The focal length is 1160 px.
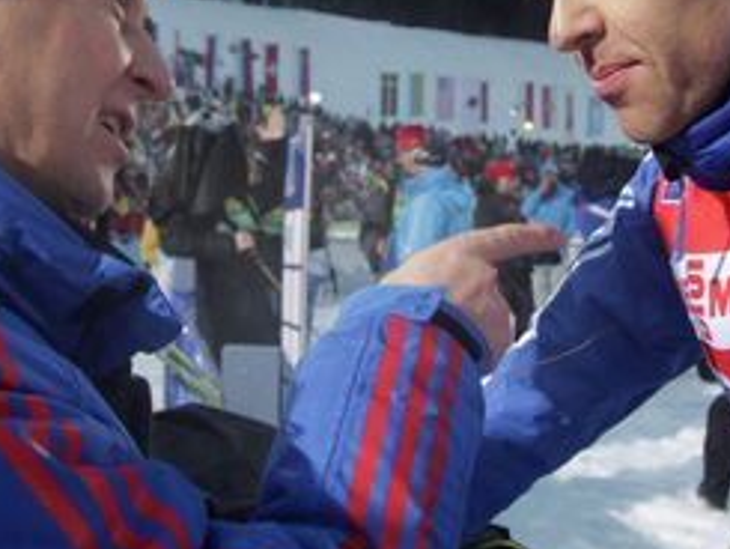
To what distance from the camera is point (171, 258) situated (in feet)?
30.0

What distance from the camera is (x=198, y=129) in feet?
29.6

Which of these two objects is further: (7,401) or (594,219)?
(594,219)

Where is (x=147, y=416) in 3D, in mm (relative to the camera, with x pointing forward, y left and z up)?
(1762, 325, -213)

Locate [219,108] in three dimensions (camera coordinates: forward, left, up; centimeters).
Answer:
(940, 117, 134)

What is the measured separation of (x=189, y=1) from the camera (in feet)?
82.4

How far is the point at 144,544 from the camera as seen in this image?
97cm

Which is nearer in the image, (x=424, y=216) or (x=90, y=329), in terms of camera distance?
(x=90, y=329)

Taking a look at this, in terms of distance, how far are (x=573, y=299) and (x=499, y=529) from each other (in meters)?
1.32

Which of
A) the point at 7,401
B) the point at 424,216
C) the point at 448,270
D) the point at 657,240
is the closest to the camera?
the point at 7,401

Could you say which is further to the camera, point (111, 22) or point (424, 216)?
point (424, 216)

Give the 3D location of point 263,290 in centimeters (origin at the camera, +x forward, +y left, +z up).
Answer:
(918, 79, -13)

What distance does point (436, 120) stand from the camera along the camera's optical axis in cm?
2795

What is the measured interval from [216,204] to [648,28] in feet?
25.0

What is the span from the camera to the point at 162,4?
79.6ft

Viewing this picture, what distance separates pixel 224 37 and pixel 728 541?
21506mm

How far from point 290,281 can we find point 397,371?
615 cm

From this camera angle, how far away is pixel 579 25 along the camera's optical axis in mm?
1552

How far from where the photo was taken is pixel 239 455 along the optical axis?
3.11 metres

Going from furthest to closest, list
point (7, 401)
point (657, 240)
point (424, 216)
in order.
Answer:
point (424, 216)
point (657, 240)
point (7, 401)

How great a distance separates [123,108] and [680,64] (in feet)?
2.39

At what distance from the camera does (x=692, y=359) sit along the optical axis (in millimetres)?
2035

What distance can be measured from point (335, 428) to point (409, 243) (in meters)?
7.97
